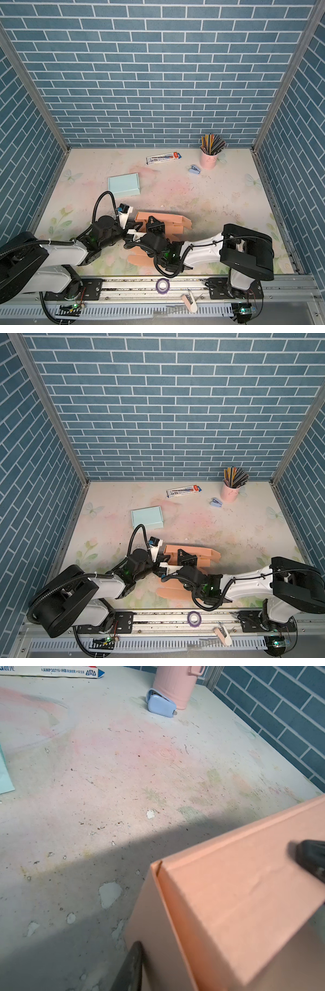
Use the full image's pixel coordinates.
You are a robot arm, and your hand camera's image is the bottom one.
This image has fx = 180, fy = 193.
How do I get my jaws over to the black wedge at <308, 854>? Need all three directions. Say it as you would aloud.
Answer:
right: sixty-three millimetres, up: forty-nine millimetres, forward: five millimetres
